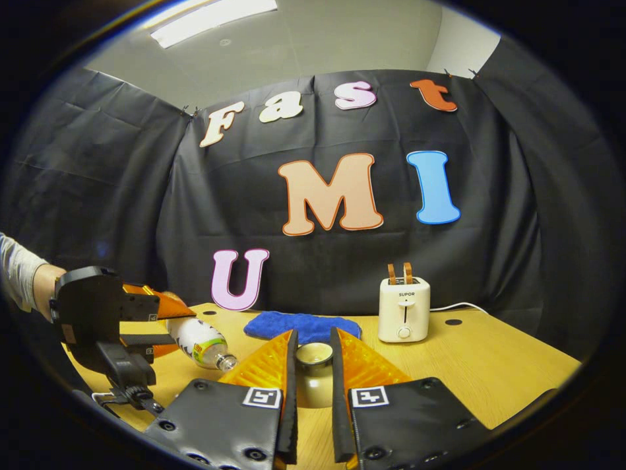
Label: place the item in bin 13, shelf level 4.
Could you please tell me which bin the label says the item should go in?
The label says the item should go in bin 13.
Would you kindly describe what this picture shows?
A fisheye view shows a gripper around a small round container on a table, with a toaster, a blue cloth and a second gripper holding a bottle, in front of a black curtain decorated with colourful letters.
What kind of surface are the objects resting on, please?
They are resting on a light wooden table.
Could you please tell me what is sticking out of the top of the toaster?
Two slices of bread
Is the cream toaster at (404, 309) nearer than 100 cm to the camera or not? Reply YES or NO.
YES
